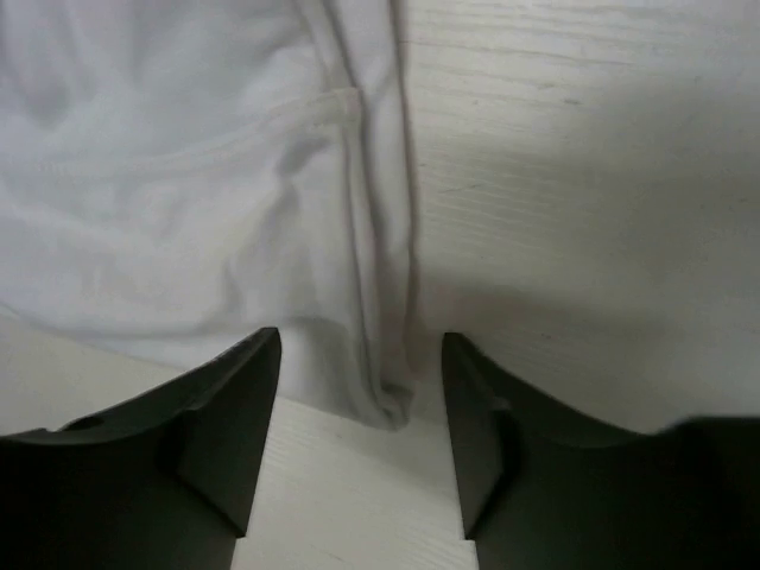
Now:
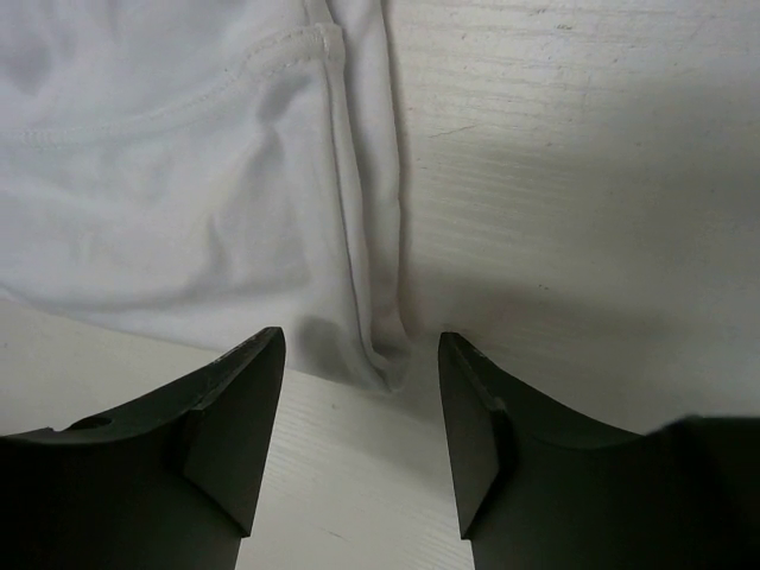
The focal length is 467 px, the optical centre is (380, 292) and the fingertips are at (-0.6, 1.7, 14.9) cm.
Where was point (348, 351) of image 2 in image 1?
[356, 388]
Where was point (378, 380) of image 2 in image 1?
[385, 419]
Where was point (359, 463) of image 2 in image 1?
[361, 486]
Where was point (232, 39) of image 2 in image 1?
[253, 98]
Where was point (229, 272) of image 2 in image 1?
[243, 311]
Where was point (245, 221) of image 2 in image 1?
[258, 263]
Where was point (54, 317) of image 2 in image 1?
[61, 340]
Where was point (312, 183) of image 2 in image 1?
[327, 233]
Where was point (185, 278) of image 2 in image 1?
[200, 314]
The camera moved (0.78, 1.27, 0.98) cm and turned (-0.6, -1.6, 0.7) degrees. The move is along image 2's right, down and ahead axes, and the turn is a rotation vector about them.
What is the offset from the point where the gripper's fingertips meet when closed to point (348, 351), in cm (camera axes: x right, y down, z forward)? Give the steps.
In image 1: (356, 388)
Lens distortion: small
With the camera's turn undone = (356, 388) rotated by (0.6, 1.6, -0.7) degrees = (370, 383)
Disparity in y = 383 - 351 = 32 px
Pixels from centre = 383 - 292 = 91 px
Depth = (focal length * move down - pixels from centre * move ahead) / disparity = (467 * 1.27 - 91 * 0.98) / 32 = (593.09 - 89.18) / 32 = 503.91 / 32 = 15.7 cm
Right of the camera = (x - centre x) * depth / focal length = (348 - 380) * 15.7 / 467 = -1.1 cm
Down from the camera = (y - centre y) * depth / focal length = (351 - 292) * 15.7 / 467 = 2.0 cm
From the fingertips = (right, down, depth) - fingertips = (-1.1, 2.0, 15.7) - (-0.6, 1.7, 14.9) = (-0.5, 0.3, 0.8) cm
Would the fingertips close on that exact spot? yes
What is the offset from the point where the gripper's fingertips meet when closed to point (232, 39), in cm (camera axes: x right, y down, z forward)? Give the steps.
In image 1: (253, 98)
Lens distortion: small
With the camera's turn undone = (253, 98) rotated by (0.6, 1.6, -0.7) degrees = (264, 95)
Disparity in y = 95 - 39 = 56 px
Pixels from centre = 95 - 292 = -197 px
Depth = (focal length * move down - pixels from centre * move ahead) / disparity = (467 * 1.27 - (-197) * 0.98) / 56 = (593.09 - (-193.06)) / 56 = 786.15 / 56 = 14.0 cm
Right of the camera = (x - centre x) * depth / focal length = (232 - 380) * 14.0 / 467 = -4.4 cm
Down from the camera = (y - centre y) * depth / focal length = (39 - 292) * 14.0 / 467 = -7.6 cm
From the fingertips = (right, down, depth) - fingertips = (-4.4, -7.6, 14.0) - (-0.6, 1.7, 14.9) = (-3.8, -9.3, -0.9) cm
Would the fingertips close on that exact spot? no
